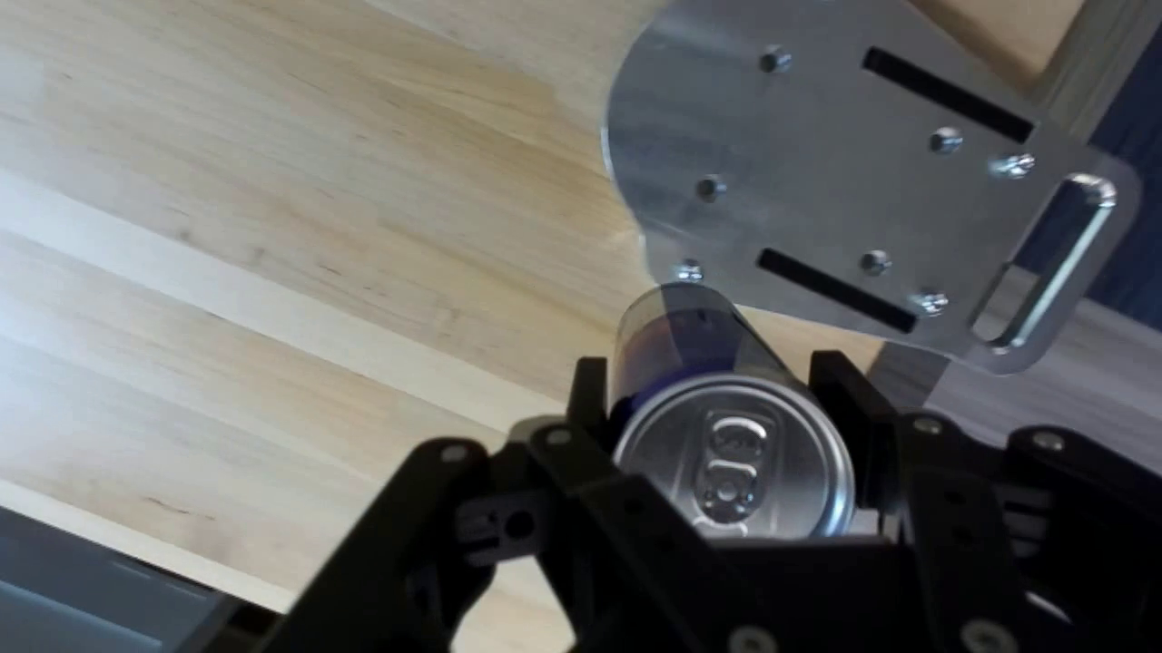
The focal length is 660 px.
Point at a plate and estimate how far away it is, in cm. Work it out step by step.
Pixel: (825, 190)
Edges: (610, 91), (1121, 239)
Size in the image = sqrt((1121 - 610)^2 + (239 - 91)^2) = 532 px
Real size ≈ 28.2 cm
Distance from the camera = focal length * real size / size in the image = 660 * 28.2 / 532 = 35.0 cm
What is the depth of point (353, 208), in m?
0.38
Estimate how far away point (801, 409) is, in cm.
13.6
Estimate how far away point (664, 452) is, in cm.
14.0
